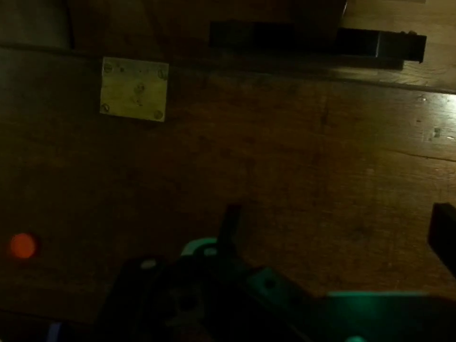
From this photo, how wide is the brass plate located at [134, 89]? 79 millimeters.
